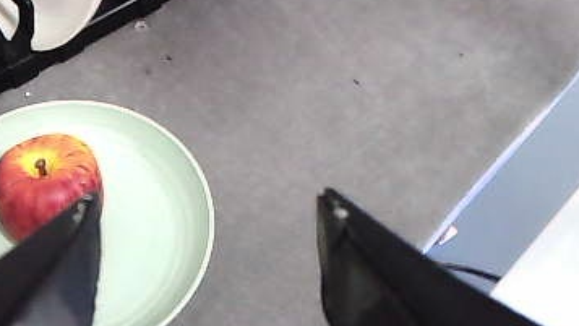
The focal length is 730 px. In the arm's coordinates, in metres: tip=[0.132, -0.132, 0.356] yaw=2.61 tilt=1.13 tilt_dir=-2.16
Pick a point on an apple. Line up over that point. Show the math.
Apple: at (44, 172)
Spot straight below the gripper: below the image
Offset right in the image ≈ -0.074 m
Offset up in the image ≈ 0.201 m
Image right, in the arm's axes = (cos(yaw), sin(yaw)) = (cos(2.61), sin(2.61)) = (-0.862, 0.507)
Image up, in the arm's axes = (-sin(yaw), cos(yaw)) = (-0.507, -0.862)
Move = offset right × image right + offset up × image up = -0.074 × (-0.862, 0.507) + 0.201 × (-0.507, -0.862) = (-0.038, -0.211) m
New position = tip + move = (0.132, -0.132) + (-0.038, -0.211) = (0.094, -0.343) m
Length of the move = √((-0.038)² + (-0.211)²) = 0.214 m
Already lined up (within 0.02 m)? 0.214 ≥ 0.02, so no
